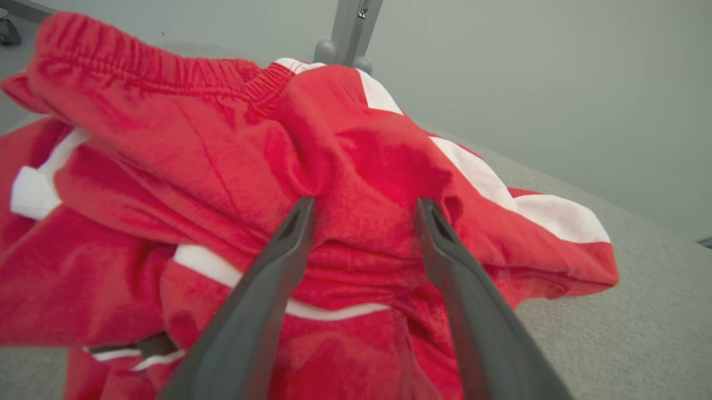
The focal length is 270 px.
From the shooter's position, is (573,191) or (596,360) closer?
(596,360)

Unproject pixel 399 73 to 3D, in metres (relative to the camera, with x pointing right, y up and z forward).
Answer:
(0.075, 0.206, 0.464)

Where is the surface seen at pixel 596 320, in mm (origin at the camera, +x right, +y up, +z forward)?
(134, -71, 146)

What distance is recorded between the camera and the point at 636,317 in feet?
0.509

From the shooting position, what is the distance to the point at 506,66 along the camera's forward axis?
414 mm

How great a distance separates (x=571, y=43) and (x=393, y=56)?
0.253 m

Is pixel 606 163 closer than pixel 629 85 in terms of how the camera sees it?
No

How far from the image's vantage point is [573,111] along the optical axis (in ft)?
1.443

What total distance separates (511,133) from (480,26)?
0.666ft

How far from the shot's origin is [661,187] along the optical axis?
0.474m

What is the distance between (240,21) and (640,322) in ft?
1.897

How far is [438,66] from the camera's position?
43.9 cm

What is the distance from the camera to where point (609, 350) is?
13.8 centimetres

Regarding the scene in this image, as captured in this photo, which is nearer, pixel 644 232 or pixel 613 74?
pixel 644 232

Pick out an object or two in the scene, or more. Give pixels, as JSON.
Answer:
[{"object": "metal post", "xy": [348, 34]}, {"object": "garment", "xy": [223, 167]}]

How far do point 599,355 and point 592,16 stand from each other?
416 mm

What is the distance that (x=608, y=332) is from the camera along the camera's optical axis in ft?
0.472

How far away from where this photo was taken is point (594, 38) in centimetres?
35.5
